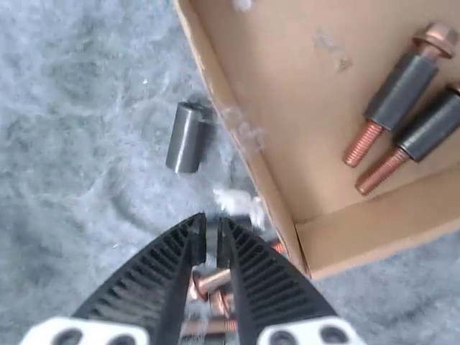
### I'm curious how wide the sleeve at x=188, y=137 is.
about 1.9 centimetres

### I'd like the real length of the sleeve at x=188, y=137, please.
about 3.7 centimetres

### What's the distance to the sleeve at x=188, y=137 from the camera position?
about 16.5 centimetres

